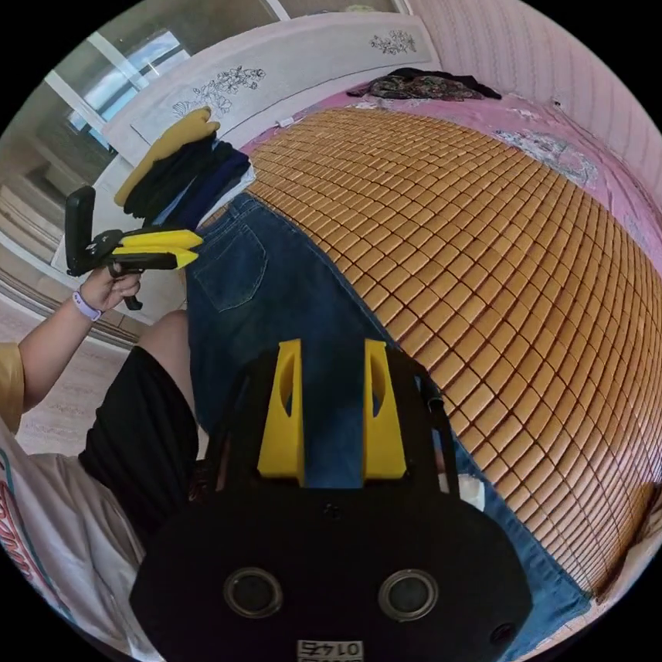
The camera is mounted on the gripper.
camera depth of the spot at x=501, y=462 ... 0.149 meters.
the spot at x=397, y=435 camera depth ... 0.066 meters.
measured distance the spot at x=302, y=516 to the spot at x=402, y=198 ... 0.382 meters.
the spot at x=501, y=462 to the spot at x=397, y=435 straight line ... 0.193 meters.
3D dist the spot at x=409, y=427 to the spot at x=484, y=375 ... 0.175 meters.
